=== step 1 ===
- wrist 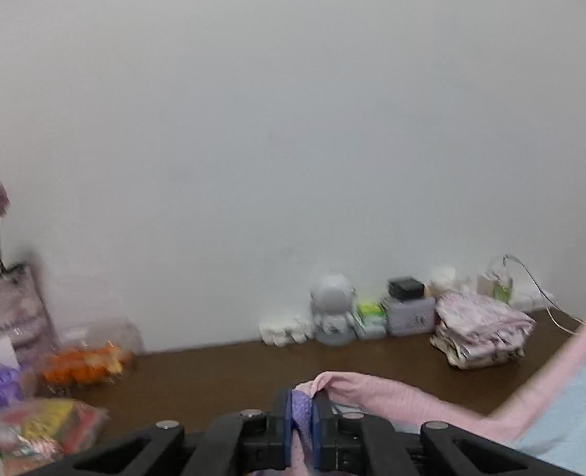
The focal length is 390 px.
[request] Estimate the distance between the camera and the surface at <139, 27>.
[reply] 66.2 centimeters
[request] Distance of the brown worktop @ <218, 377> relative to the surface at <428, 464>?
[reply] 62.9 centimeters
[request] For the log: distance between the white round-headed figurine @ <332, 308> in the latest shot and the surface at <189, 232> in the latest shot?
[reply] 32.0 centimeters
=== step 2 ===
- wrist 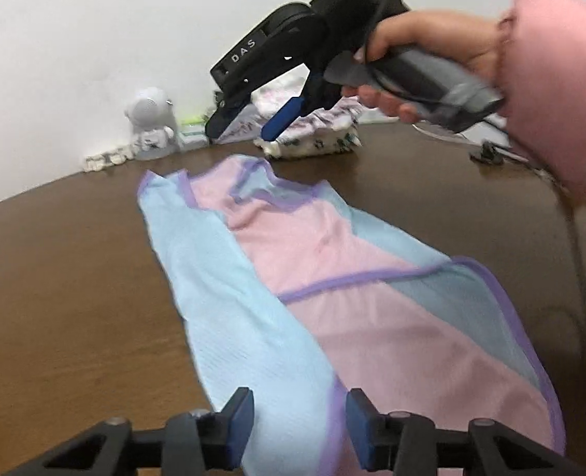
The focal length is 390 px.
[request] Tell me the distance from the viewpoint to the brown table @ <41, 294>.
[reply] 33.0 centimeters
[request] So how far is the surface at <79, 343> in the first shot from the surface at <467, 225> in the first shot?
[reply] 87.3 centimeters
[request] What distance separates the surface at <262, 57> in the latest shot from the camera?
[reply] 26.4 centimeters
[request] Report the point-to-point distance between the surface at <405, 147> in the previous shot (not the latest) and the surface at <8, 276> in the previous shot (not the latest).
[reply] 84.4 centimeters
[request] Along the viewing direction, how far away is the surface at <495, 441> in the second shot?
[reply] 7.4 centimeters
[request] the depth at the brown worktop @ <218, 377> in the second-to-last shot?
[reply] 65.2 centimeters
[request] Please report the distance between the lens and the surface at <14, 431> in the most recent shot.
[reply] 19.2 centimeters
